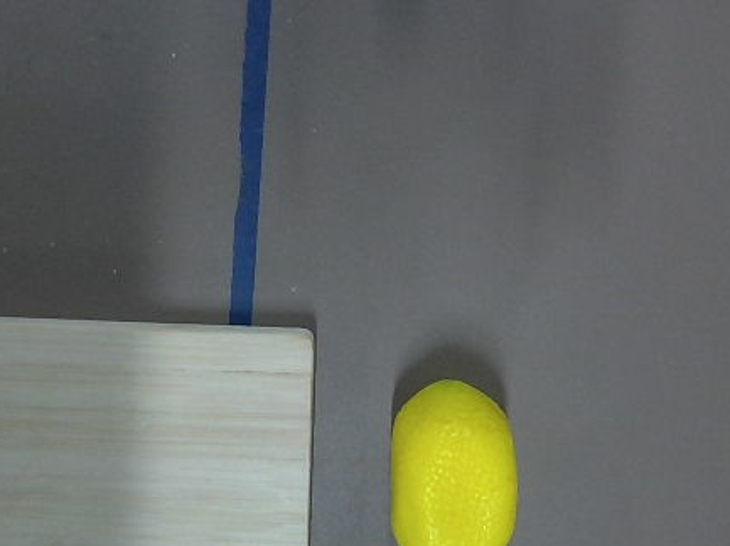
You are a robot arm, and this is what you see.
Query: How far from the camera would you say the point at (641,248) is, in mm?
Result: Around 340 mm.
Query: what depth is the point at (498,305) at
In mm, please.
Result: Around 341 mm.
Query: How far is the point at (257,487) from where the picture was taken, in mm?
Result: Around 336 mm.
